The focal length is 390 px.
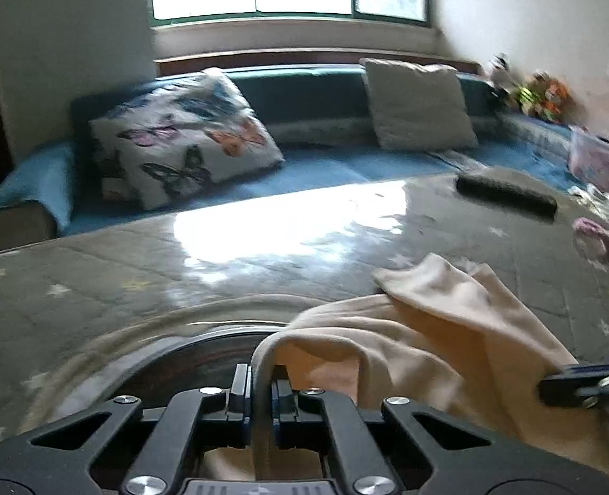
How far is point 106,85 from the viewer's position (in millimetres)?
1511

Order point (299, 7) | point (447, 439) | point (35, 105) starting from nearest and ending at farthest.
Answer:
point (447, 439), point (35, 105), point (299, 7)

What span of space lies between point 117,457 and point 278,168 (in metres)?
1.519

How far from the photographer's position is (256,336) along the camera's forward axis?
0.951ft

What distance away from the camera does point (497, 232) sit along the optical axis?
17.32 inches

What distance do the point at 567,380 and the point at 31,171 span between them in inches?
55.97

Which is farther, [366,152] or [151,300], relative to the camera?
[366,152]

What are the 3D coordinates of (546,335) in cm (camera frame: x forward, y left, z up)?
(26.3, -19.4, -6.5)

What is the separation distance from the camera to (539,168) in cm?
165.5

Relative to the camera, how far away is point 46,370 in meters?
0.240

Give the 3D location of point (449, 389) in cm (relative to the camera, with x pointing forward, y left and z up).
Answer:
(22.2, -9.3, -8.6)

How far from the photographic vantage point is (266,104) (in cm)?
170.5

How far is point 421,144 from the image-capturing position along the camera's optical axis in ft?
6.056

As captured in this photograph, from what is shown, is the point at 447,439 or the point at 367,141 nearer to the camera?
the point at 447,439

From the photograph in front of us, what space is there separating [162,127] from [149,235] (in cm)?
106.2

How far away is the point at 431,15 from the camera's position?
258.9 centimetres

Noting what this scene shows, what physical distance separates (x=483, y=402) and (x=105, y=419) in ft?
0.751

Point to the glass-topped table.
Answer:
[132,271]
